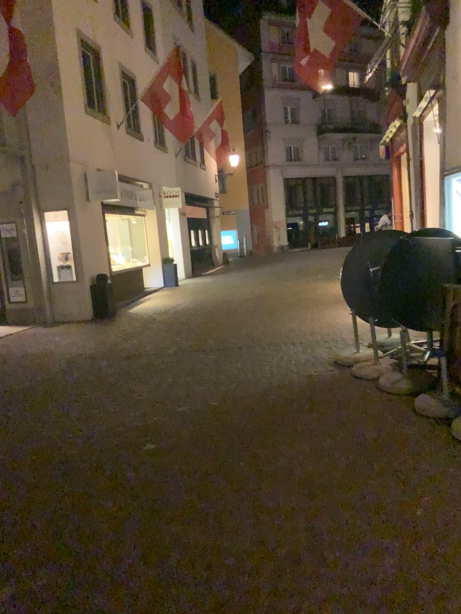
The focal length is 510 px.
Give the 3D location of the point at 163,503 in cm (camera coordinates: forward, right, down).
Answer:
(290, -38, 115)

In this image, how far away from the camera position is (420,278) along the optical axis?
4.50m

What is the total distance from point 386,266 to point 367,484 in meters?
2.51

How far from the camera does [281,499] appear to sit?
9.09ft

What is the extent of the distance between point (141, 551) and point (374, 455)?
4.83 feet

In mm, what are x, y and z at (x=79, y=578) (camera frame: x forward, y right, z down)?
(2375, -697, 1291)

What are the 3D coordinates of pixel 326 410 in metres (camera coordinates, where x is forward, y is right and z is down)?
(3.96, 0.75, 0.85)

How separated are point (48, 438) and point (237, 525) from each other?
85.7 inches

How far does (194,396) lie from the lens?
15.6ft

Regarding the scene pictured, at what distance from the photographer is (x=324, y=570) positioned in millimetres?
2172

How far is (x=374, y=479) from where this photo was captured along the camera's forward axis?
2828mm

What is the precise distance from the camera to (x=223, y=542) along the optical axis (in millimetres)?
2467

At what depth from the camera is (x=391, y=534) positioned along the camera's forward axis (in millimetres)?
2338

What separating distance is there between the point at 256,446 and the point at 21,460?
5.81 ft

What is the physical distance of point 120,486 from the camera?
3186mm

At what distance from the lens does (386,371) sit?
180 inches

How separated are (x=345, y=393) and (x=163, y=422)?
1.53 meters
